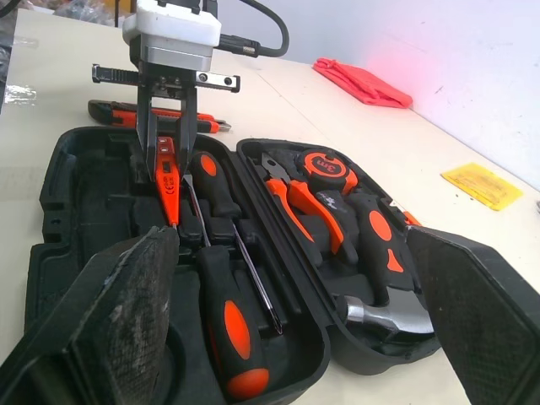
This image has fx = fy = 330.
Prompt: camera to the spot at pixel (x=283, y=195) distance pls
[centimeters]
Response: 28.5 centimetres

Prompt: Q: distance between the spot at pixel (x=386, y=288) and the spot at pixel (x=231, y=247)? [centimeters]
Response: 11.2 centimetres

Prompt: Depth estimate for the spot at pixel (x=157, y=19), please. [centimeters]
Response: 18.0 centimetres

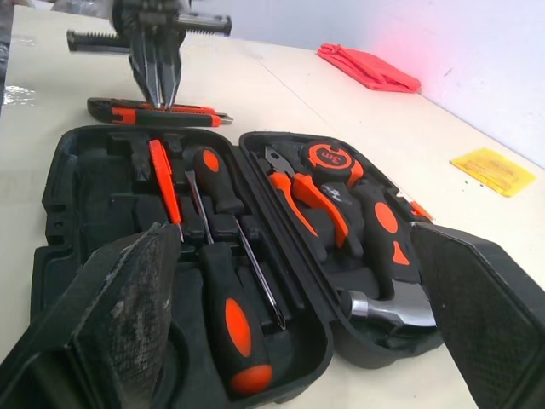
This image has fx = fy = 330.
Prompt: camera to the spot at pixel (x=180, y=156) distance pls
[centimeters]
Response: 28.7 centimetres

Prompt: Q: distance between the spot at pixel (x=511, y=92) and the spot at pixel (x=67, y=267)? [centimeters]
Response: 81.2 centimetres

Prompt: Depth estimate for the spot at pixel (x=345, y=387), please. [centimeters]
Response: 19.2 centimetres

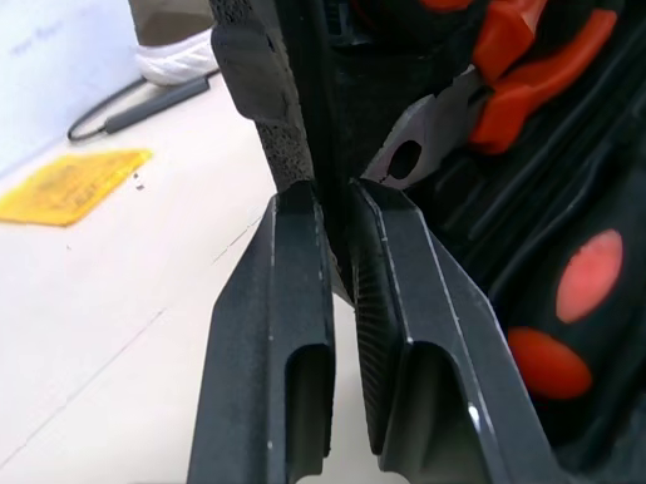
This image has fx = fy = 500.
Prompt: camera to the spot at pixel (x=592, y=52) distance pls
[centimeters]
Response: 13.5 centimetres

Prompt: Q: distance between the spot at pixel (x=489, y=128) and the spot at pixel (x=621, y=413)? [centimeters]
Response: 7.2 centimetres

Prompt: Depth estimate for the spot at pixel (x=255, y=341), please. [centimeters]
Response: 6.1 centimetres

